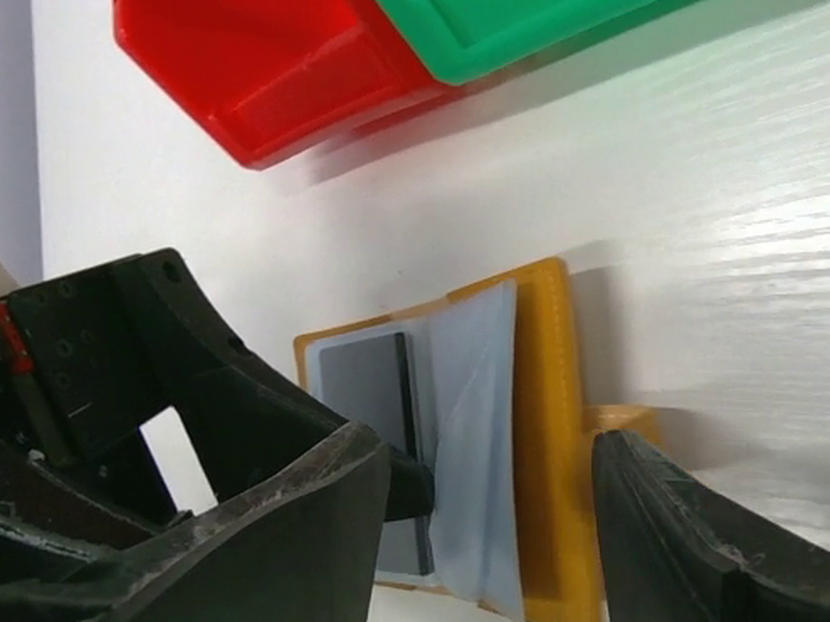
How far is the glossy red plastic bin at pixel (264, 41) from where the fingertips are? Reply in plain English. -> Measured from the fingertips, the glossy red plastic bin is 22.9 centimeters away.
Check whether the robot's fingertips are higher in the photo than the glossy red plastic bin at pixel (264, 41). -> No.
